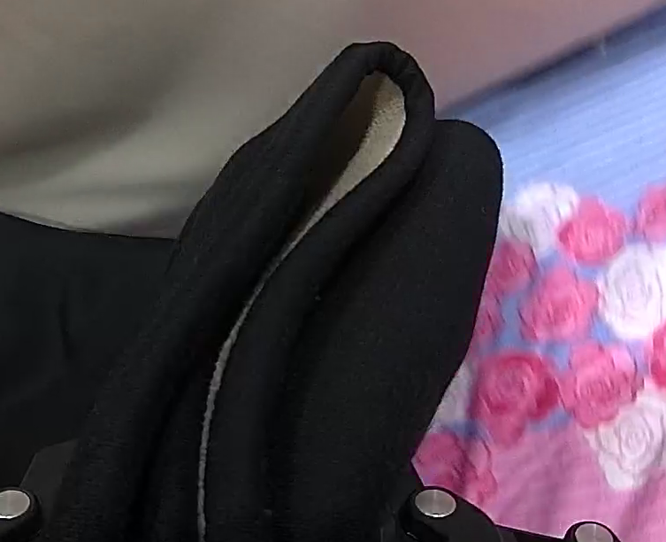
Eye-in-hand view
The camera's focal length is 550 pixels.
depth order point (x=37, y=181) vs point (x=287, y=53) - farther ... Point (x=37, y=181).
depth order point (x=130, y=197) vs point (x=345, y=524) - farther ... Point (x=130, y=197).
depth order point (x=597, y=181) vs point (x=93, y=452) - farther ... Point (x=597, y=181).
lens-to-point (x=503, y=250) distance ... 8.5 inches.
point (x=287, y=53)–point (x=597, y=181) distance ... 5.2 inches.
